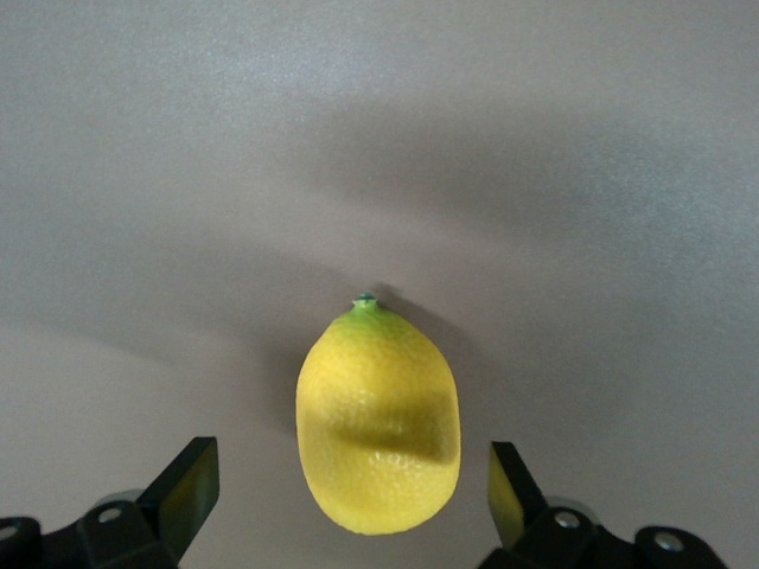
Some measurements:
Tell me the actual length of the lemon. In inches, please. A rough figure will do. 3 in
The lemon: how wide? In inches, please. A rough figure will do. 2 in
